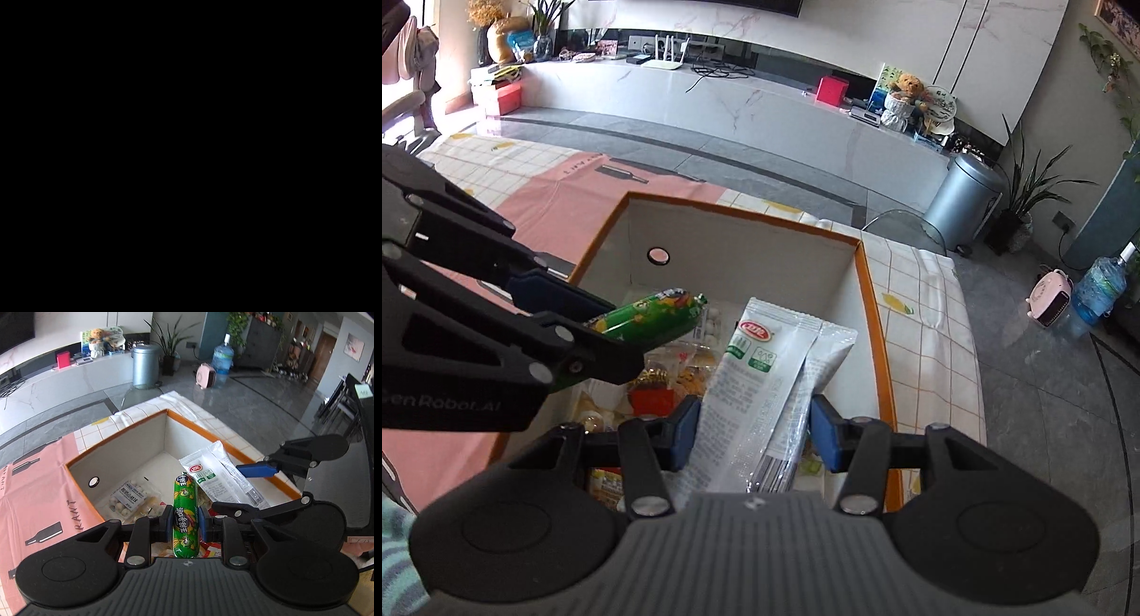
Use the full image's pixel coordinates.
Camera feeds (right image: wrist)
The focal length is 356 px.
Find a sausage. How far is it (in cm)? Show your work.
Pixel: (652, 318)
Edge pixels: (640, 298), (660, 345)
Size in pixels = √((660 − 640)² + (345 − 298)²) = 51 px
True size ≈ 2.2 cm
Distance = focal length × true size / size in pixels = 356 × 2.2 / 51 = 15.4 cm
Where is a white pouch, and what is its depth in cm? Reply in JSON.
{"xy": [761, 379], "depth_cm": 15.2}
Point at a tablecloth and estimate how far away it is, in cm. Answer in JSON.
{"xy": [927, 304], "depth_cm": 44.0}
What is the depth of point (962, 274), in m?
1.294
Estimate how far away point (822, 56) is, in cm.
135.5
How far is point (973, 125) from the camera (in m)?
1.340
